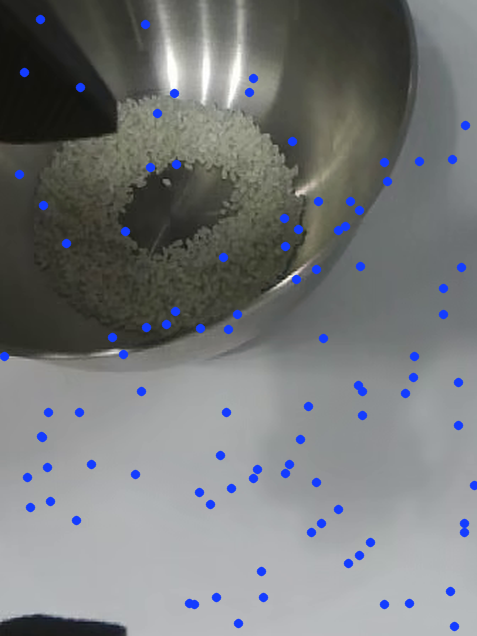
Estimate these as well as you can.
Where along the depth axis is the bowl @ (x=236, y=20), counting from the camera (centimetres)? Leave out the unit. 29.7
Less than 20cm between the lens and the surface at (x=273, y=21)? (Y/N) N
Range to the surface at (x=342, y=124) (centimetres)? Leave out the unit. 28.5
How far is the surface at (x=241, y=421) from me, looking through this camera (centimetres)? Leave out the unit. 29.5
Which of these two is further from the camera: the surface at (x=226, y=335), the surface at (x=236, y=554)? surface at (x=236, y=554)
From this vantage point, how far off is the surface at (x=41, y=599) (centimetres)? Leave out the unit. 27.6
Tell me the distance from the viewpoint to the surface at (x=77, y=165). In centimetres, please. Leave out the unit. 32.4
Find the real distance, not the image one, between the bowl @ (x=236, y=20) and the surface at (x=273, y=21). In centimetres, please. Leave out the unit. 1.6
